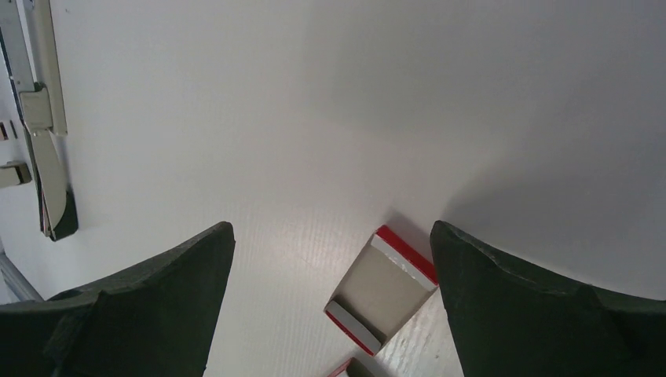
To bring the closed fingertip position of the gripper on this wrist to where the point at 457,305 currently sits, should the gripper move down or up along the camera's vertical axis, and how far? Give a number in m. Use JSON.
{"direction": "down", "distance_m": 0.024}

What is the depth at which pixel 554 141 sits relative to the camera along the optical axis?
120 millimetres

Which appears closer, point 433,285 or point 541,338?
point 541,338

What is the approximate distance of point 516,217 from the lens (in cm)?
13.4

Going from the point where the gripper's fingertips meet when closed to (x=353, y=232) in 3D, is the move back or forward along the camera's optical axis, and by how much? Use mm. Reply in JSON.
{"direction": "forward", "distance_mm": 32}

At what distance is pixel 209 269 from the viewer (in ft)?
0.39

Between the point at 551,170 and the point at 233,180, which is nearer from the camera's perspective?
the point at 551,170

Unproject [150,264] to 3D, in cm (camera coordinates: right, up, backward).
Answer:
(-5.3, -2.2, -9.6)

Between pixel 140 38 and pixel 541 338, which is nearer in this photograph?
pixel 541 338

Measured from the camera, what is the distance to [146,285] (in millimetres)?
80

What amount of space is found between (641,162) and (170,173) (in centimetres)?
27.7

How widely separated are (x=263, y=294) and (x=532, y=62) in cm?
21.1

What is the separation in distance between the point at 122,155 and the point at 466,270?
0.31 m

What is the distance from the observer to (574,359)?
6.2 centimetres

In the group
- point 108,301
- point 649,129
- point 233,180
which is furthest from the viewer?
point 233,180

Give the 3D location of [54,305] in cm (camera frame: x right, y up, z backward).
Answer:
(-5.2, -2.1, -6.1)

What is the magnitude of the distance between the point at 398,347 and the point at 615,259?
113 millimetres

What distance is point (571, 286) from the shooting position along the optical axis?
0.08 m

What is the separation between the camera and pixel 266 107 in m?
0.19

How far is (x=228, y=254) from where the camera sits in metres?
0.14

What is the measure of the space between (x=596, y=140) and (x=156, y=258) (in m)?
0.15

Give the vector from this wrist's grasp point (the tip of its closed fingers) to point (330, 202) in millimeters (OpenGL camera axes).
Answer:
(-1, 10, -34)

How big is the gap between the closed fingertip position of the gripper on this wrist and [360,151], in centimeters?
4.1

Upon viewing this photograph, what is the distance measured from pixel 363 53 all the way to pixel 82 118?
0.31 metres

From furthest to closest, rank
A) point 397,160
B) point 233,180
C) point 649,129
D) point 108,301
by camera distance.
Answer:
point 233,180 → point 397,160 → point 649,129 → point 108,301

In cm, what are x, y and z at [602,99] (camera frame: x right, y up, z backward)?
(8.7, 2.9, -10.9)

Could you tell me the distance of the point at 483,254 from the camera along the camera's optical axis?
0.10m
